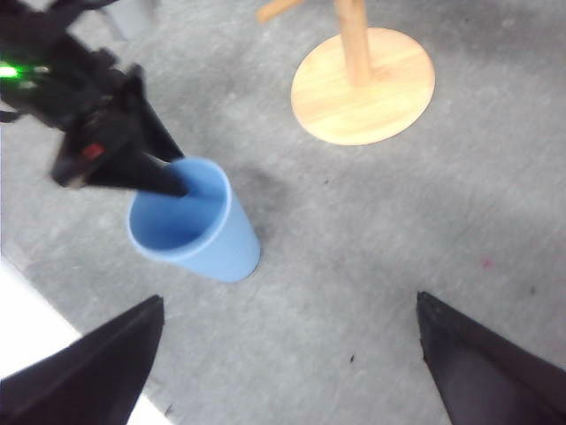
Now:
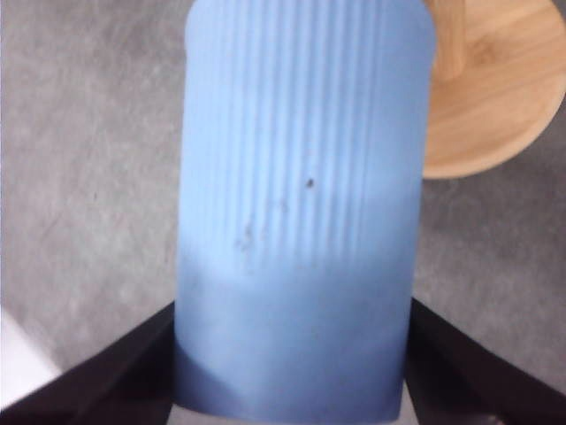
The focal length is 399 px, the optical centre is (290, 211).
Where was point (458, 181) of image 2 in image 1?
[363, 147]
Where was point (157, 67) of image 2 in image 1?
[162, 71]
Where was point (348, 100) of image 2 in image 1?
out of view
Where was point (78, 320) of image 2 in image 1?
[56, 244]
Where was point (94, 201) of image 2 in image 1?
hidden
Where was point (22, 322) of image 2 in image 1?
[1, 249]
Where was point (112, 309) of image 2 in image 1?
[90, 235]
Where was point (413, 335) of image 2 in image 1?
on the gripper
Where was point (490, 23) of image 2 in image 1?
[388, 58]
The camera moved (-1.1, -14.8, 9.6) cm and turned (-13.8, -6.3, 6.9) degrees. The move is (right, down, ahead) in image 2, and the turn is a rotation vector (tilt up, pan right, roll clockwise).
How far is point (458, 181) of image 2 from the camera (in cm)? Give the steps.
Same point in image 1: (363, 147)
Lens distortion: small
Corrected for the turn = (363, 147) rotated by (13.8, 6.3, -6.9) degrees = (402, 27)
Parallax in y = 27 - 181 = -154 px
Pixels from centre = 27 - 211 = -184 px
Depth = (focal length * move down - pixels from centre * move ahead) / parallax = (399 * (-14.8) - (-184) * 9.6) / (-154) = (-5905.2 - (-1766.4)) / (-154) = -4138.8 / (-154) = 26.9 cm
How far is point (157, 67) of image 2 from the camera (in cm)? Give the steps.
Same point in image 1: (162, 71)
Lens distortion: small
Corrected for the turn = (162, 71) rotated by (13.8, 6.3, -6.9) degrees = (174, -26)
Parallax in y = -26 - 67 = -93 px
Pixels from centre = -26 - 211 = -237 px
Depth = (focal length * move down - pixels from centre * move ahead) / parallax = (399 * (-14.8) - (-237) * 9.6) / (-93) = (-5905.2 - (-2275.2)) / (-93) = -3630 / (-93) = 39.0 cm
